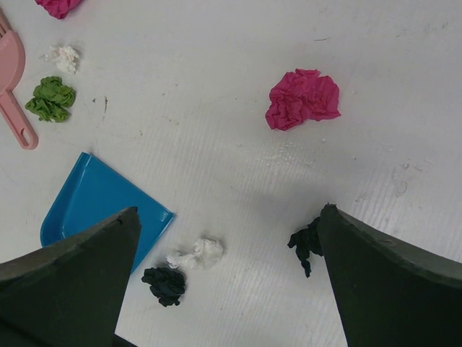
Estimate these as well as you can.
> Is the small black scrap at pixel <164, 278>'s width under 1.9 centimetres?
no
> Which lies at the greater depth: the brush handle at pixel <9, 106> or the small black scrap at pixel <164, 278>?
the brush handle
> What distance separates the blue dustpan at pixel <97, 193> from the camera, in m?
0.34 metres
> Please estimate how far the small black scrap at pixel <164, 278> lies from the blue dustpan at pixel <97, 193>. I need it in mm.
120 millimetres
